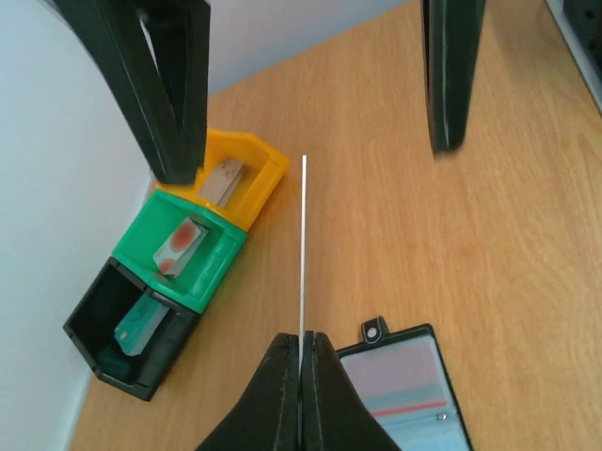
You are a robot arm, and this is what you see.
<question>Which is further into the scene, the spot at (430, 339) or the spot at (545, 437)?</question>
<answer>The farther one is the spot at (430, 339).</answer>
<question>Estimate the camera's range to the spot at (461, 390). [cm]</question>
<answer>Estimated at 30.9 centimeters.</answer>
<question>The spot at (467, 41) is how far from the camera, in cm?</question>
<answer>The spot at (467, 41) sits about 7.6 centimeters away.</answer>
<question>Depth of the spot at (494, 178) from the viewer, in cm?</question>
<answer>Maybe 38.1 centimeters.</answer>
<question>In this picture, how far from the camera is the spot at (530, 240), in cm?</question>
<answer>The depth is 33.6 centimeters.</answer>
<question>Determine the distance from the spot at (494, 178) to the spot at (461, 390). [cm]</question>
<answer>roughly 21.3 centimeters</answer>
